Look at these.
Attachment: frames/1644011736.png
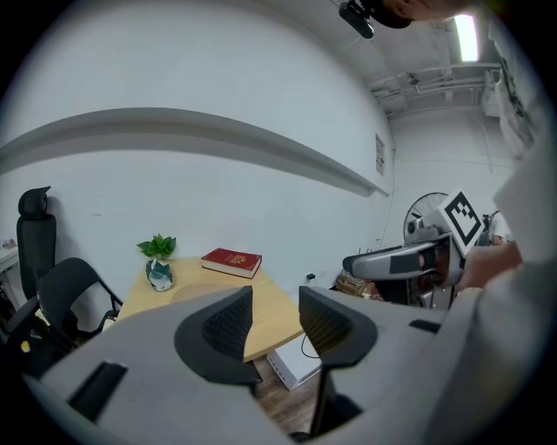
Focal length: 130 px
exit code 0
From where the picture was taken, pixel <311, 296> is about 9.5cm away.
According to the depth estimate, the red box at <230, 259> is 64.3cm from the camera.
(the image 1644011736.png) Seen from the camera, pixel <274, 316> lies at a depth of 38.5cm.
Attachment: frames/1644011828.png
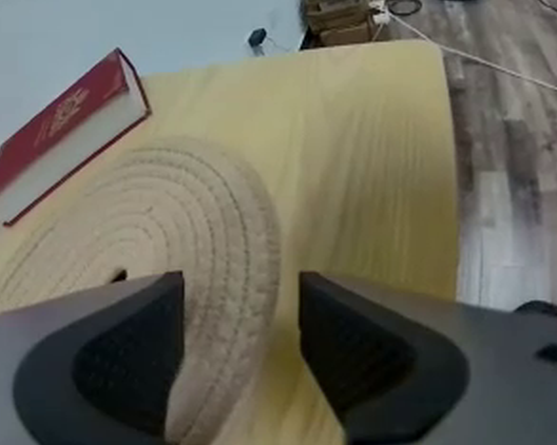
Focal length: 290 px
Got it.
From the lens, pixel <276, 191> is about 21.1cm away.
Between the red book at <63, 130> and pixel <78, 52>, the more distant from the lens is pixel <78, 52>.
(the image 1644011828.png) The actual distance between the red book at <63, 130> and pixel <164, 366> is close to 33.5cm.
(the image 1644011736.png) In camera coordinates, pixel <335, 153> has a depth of 99.4cm.
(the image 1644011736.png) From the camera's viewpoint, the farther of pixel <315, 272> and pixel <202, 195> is pixel <315, 272>.
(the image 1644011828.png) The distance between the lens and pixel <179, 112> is 29.4cm.
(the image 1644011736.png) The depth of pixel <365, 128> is 128.0cm.
